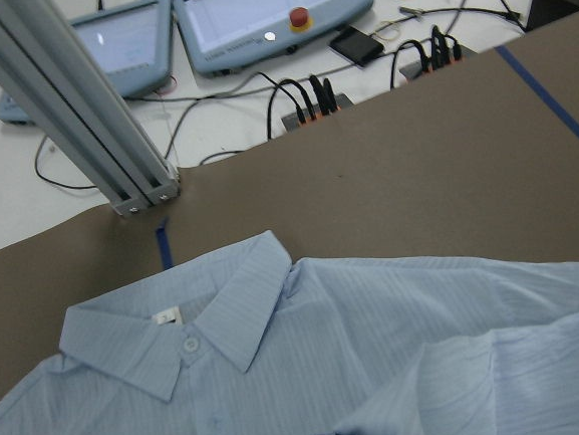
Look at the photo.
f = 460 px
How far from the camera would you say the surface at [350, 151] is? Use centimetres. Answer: roughly 46.2 cm
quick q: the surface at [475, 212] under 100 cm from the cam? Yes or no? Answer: yes
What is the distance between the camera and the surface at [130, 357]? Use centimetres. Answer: roughly 39.7 cm
